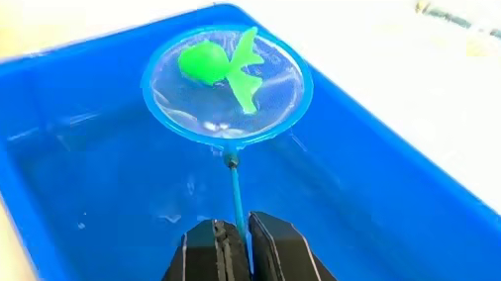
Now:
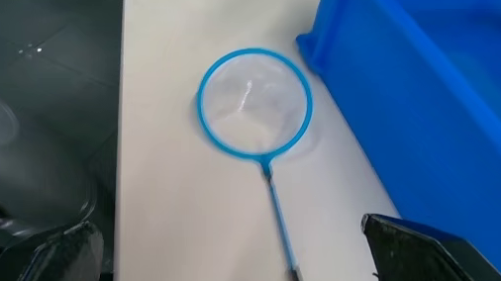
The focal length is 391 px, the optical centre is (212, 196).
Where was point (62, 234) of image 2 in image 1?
on the gripper
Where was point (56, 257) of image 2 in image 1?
on the gripper
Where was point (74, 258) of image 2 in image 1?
on the gripper
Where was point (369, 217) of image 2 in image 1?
on the gripper
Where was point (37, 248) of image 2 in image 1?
on the gripper
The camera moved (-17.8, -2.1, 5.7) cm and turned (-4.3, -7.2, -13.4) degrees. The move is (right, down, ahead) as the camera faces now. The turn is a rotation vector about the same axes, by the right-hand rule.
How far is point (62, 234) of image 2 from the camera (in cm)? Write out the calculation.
Match in image 1: it moves with the camera, so can't triangulate
Depth by eye: about 8.3 cm
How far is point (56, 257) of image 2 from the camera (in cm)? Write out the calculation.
Match in image 1: it moves with the camera, so can't triangulate
Depth by eye: about 7.2 cm
